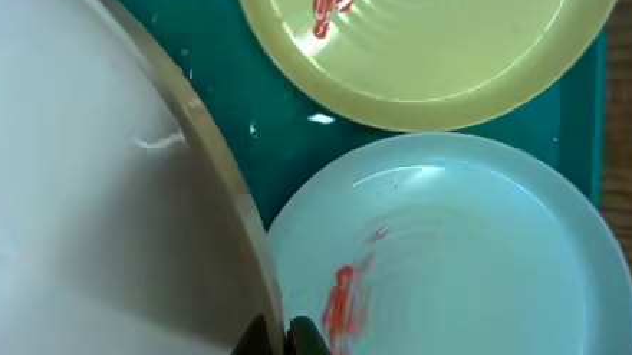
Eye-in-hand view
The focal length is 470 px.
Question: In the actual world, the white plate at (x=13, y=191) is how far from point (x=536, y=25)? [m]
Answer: 0.242

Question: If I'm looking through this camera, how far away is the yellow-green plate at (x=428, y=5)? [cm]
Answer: 24.5

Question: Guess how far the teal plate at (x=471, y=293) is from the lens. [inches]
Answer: 10.0

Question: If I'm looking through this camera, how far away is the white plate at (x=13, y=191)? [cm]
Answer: 11.9

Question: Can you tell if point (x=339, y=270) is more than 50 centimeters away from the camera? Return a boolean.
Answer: False

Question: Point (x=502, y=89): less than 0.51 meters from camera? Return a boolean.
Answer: True

